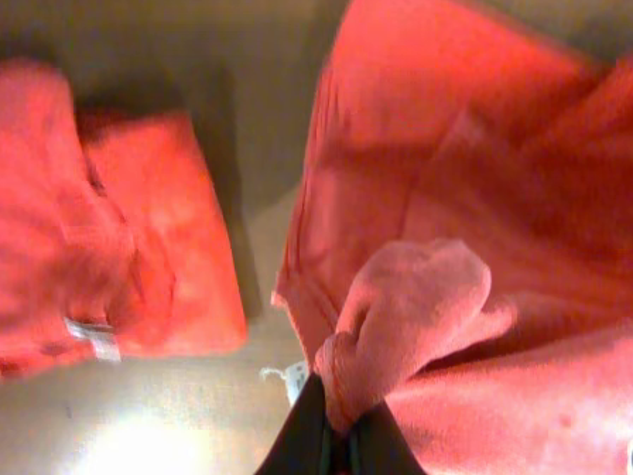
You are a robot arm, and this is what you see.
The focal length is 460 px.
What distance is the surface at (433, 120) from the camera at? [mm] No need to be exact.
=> 320 mm.
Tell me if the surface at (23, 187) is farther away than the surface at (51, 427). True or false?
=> False.
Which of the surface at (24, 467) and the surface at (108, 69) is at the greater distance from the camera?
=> The surface at (24, 467).
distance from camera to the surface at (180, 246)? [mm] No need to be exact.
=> 338 mm.
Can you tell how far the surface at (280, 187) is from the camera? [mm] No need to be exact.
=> 351 mm.
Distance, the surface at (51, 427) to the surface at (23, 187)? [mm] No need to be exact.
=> 218 mm.
